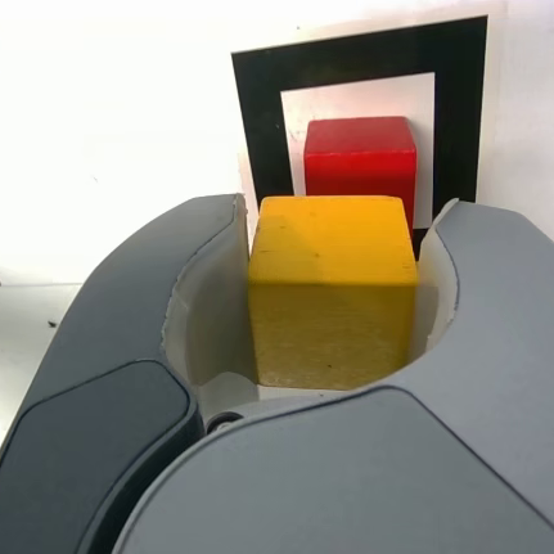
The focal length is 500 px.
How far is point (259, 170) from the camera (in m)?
0.23
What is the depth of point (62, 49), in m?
0.21
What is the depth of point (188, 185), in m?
0.24
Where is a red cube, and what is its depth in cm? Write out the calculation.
Pixel: (366, 154)
Edge pixels: (305, 172), (415, 172)
Size in the image = 415 - 305 = 110 px
Real size ≈ 3.9 cm
Distance = focal length · real size / size in the image = 500 · 3.9 / 110 = 17.7 cm
